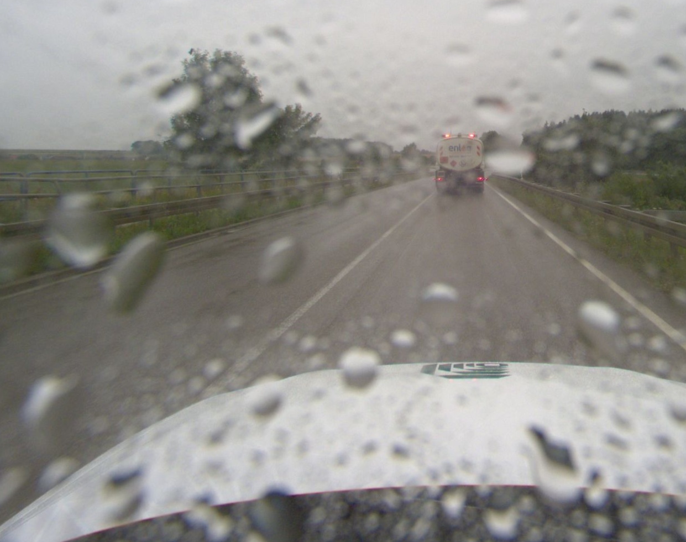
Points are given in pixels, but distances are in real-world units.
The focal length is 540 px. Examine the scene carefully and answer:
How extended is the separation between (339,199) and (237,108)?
7.66 m

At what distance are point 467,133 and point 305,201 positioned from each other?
9418 mm

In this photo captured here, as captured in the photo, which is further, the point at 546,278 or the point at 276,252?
the point at 276,252

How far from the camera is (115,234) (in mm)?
11493

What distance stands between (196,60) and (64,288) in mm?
21092

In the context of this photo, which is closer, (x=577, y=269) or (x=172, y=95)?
(x=577, y=269)

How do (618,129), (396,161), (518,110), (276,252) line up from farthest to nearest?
(618,129) > (396,161) > (518,110) > (276,252)

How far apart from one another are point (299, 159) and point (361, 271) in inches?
1297

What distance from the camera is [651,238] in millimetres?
8558

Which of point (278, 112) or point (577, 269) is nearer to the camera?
point (577, 269)

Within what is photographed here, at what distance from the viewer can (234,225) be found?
14.5 metres

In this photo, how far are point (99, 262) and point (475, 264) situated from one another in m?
5.86

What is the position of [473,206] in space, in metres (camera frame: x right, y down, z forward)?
(6.40, -2.95, 25.53)

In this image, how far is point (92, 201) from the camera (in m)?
16.0

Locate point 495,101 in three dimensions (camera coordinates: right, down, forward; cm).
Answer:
(735, -799, 2439)

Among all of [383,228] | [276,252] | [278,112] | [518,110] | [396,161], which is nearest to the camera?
[276,252]

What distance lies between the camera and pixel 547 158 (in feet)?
142

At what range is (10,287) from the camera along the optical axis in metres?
7.92

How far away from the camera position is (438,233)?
26.1m

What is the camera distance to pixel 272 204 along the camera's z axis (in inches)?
716

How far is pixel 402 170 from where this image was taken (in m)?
26.0

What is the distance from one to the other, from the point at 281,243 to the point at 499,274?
4.92 meters

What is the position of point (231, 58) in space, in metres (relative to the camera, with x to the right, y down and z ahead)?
(-5.62, -10.71, 27.73)
